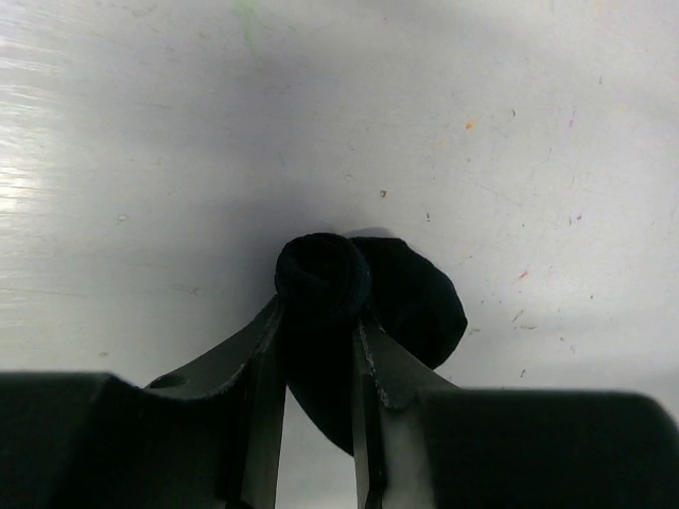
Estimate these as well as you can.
the point at (459, 97) distance from lens (centimeters): 15.3
distant one of the point at (501, 169), the point at (106, 249): point at (501, 169)
the point at (390, 390) observed depth (centimeters): 7.0
more distant: the point at (243, 460) or the point at (20, 264): point at (20, 264)
